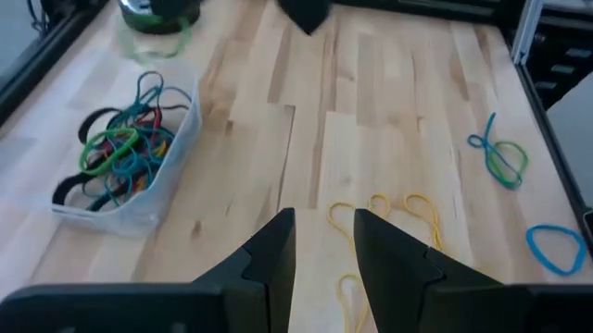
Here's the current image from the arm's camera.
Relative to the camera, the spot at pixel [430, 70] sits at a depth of 49.0 cm.
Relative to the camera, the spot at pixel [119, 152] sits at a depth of 31.8 cm.
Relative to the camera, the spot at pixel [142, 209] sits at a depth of 30.6 cm.
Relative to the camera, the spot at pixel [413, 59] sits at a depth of 50.2 cm.
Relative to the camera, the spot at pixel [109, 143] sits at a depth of 33.5 cm.
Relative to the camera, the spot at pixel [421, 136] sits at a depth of 41.4 cm.
